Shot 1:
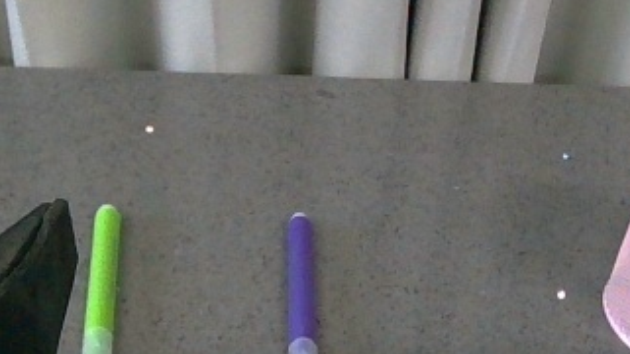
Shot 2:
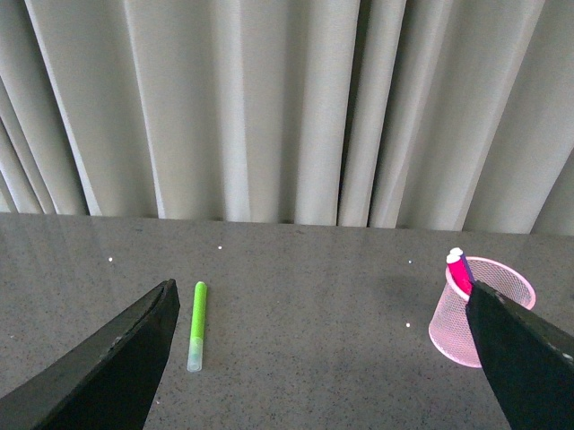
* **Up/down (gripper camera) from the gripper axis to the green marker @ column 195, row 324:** Down.
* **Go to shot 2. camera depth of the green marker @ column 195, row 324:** 43 cm.
